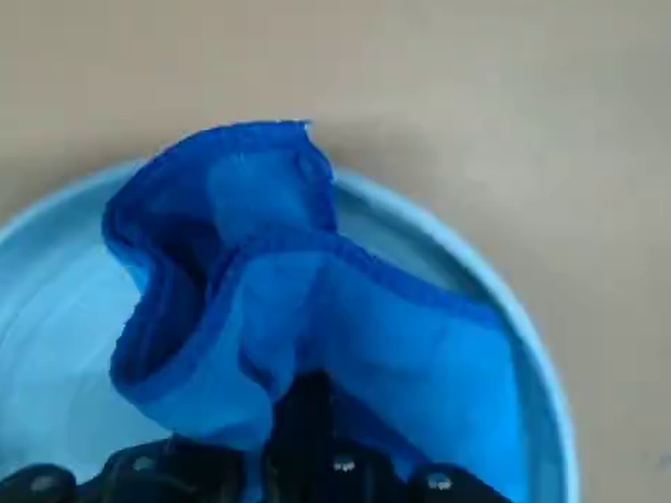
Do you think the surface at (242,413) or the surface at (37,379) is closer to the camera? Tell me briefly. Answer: The surface at (242,413), by the look of it.
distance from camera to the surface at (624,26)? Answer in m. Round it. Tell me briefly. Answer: The surface at (624,26) sits about 0.17 m away.
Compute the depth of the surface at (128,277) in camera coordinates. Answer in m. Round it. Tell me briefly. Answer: Looks like 0.17 m.
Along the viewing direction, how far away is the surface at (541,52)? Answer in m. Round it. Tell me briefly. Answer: Maybe 0.17 m.
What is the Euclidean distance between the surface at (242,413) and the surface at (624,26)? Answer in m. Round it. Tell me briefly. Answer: They're about 0.16 m apart.
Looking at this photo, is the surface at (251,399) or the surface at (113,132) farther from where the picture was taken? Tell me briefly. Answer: the surface at (113,132)
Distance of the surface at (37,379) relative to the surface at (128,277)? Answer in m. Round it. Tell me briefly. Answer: Best guess: 0.04 m.
